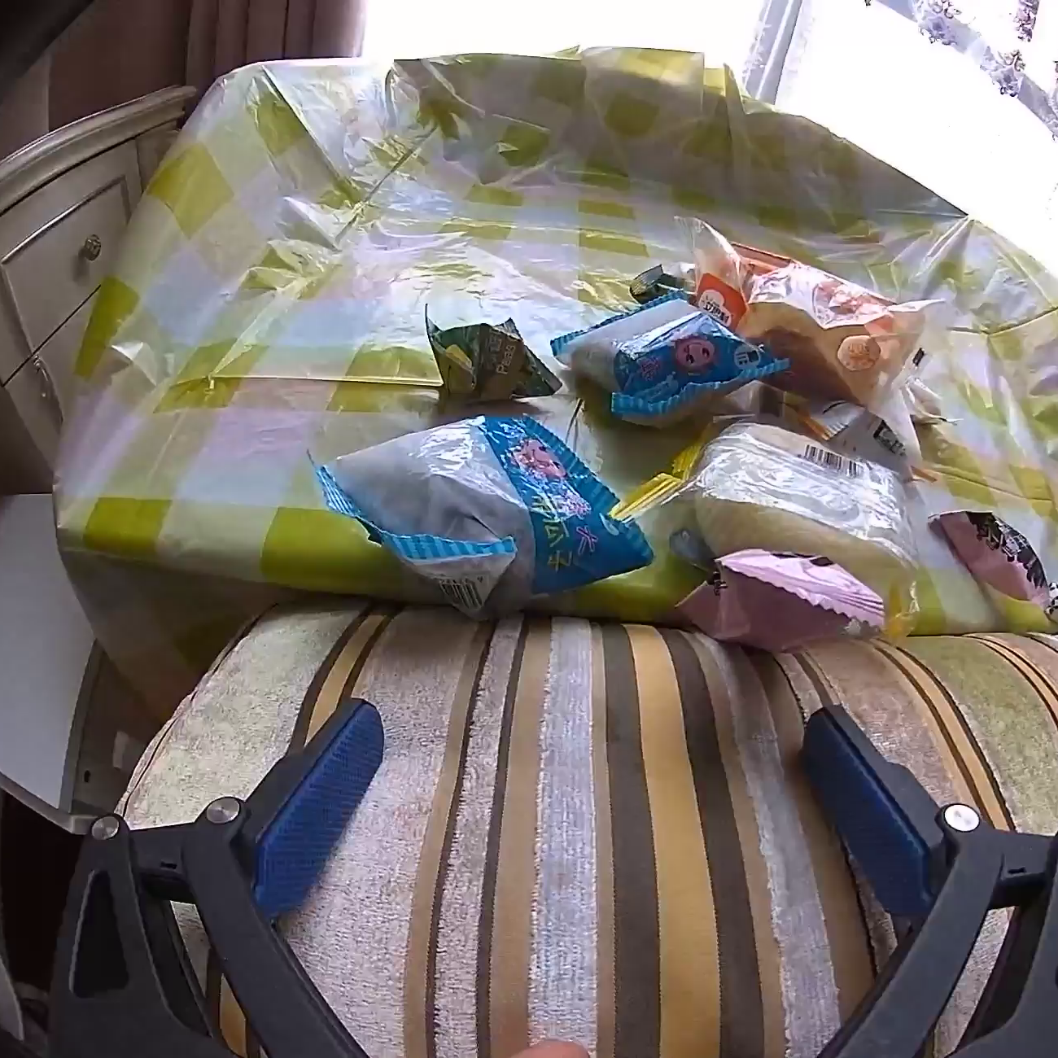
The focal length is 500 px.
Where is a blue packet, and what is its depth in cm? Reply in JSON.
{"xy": [487, 504], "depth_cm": 13.4}
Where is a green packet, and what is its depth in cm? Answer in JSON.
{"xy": [487, 361], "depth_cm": 19.3}
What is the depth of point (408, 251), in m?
0.29
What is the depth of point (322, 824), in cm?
7.4
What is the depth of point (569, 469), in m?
0.16
